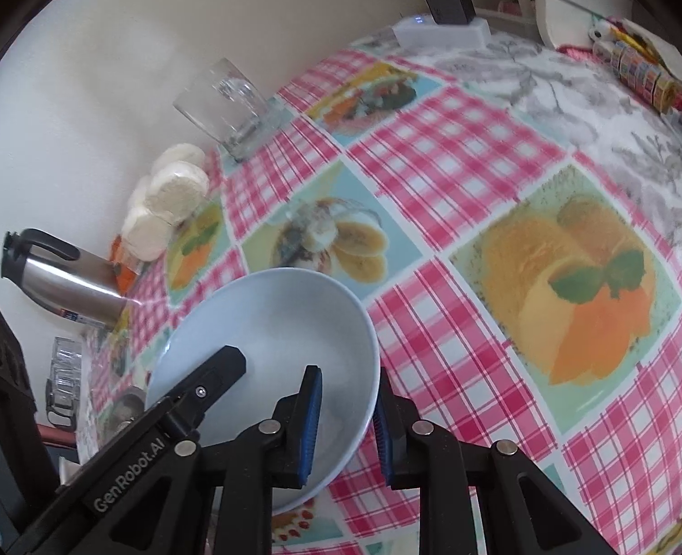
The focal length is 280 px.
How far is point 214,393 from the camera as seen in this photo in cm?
11.7

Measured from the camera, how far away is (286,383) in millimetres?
134

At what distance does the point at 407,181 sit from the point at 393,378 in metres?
0.126

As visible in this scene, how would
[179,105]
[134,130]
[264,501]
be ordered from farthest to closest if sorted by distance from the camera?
[134,130]
[179,105]
[264,501]

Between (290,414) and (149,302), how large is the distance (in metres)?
0.326

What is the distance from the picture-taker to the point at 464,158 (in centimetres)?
16.4

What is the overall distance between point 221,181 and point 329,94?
0.169m

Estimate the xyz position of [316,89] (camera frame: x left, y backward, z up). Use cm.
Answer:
(3.1, -29.5, 23.9)

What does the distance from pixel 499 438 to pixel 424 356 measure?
59 mm

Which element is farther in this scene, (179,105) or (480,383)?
(179,105)

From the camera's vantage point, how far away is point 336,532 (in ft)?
0.373

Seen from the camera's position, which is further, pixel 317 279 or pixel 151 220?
pixel 151 220

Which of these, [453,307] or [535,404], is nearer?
[535,404]

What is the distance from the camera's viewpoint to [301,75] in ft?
1.123

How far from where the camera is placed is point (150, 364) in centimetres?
26.3

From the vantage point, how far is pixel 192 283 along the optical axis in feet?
0.856

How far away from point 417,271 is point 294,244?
0.314 ft

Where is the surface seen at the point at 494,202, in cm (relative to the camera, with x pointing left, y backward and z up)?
(-9.1, -14.4, 4.6)

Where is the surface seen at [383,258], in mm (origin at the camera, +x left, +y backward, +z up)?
(-25, -167, 12)

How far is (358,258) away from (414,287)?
0.042m

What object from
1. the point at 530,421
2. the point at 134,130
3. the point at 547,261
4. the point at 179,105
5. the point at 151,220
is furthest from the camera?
the point at 134,130

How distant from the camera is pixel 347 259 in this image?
7.05 inches

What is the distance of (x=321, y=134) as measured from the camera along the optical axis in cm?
24.3
